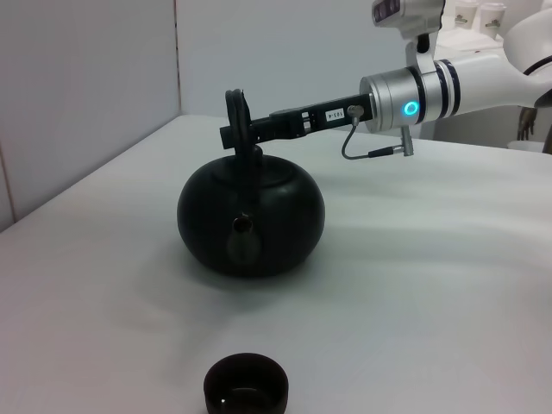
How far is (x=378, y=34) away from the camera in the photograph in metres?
0.762

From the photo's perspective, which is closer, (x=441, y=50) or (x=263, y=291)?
(x=263, y=291)

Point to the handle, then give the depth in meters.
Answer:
(235, 105), 0.420 meters

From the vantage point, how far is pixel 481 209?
0.597 metres

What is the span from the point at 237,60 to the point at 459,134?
1.195 metres

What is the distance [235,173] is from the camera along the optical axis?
0.435 meters

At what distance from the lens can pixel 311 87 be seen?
0.822m

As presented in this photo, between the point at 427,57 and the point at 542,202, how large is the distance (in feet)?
0.884

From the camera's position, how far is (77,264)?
0.481 metres

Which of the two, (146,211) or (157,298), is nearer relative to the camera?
(157,298)

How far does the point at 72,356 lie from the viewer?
0.376m

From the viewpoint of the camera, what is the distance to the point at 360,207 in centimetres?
59.5

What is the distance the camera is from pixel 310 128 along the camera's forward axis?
0.459 metres

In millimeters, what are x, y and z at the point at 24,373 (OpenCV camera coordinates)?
(-167, 112, 361)

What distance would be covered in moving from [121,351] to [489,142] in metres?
1.713

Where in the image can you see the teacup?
(247, 389)

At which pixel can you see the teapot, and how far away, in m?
[251, 220], 0.413 m

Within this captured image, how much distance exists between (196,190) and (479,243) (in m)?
0.290

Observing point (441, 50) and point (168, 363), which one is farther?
point (441, 50)

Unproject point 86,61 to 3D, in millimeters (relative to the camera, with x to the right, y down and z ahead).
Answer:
(-217, -175, 629)
